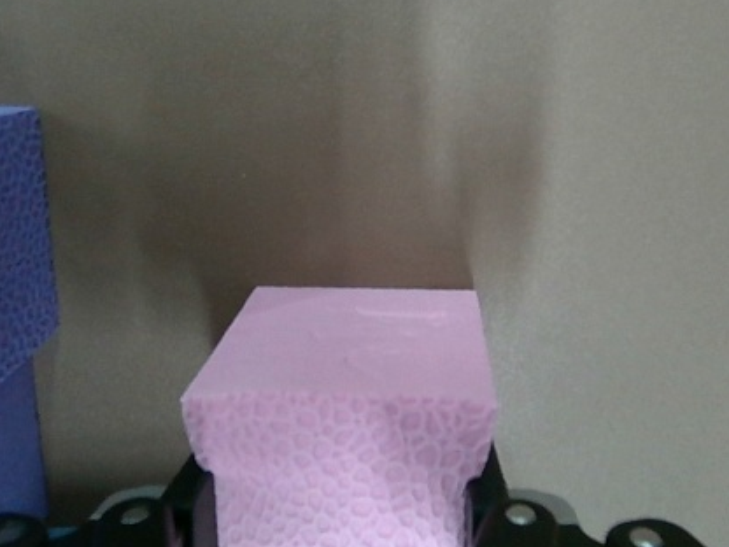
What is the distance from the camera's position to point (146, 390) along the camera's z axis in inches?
7.64

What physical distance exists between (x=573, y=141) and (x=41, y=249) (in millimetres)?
138

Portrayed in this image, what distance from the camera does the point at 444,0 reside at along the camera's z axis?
0.159 m

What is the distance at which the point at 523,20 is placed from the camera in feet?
0.525

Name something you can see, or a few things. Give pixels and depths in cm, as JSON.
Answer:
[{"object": "pink cube", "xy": [342, 468], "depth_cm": 13.1}]

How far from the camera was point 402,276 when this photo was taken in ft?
0.598

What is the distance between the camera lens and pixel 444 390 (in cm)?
12.8

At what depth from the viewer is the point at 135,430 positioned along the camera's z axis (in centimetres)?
19.8

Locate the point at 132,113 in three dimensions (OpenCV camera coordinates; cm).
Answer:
(-5.8, -4.0, 16.8)

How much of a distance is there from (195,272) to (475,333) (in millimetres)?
77

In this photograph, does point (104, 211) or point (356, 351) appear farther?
point (104, 211)

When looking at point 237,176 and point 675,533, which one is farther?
point 237,176

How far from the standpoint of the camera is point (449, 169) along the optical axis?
0.566 feet

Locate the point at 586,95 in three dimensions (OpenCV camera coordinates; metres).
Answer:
(0.056, -0.045, 0.166)

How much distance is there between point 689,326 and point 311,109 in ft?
0.392

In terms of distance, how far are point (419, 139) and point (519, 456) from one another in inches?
3.84

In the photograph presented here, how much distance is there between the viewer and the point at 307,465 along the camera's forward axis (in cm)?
13.1

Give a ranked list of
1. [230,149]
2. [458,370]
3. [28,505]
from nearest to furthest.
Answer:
[458,370] → [230,149] → [28,505]
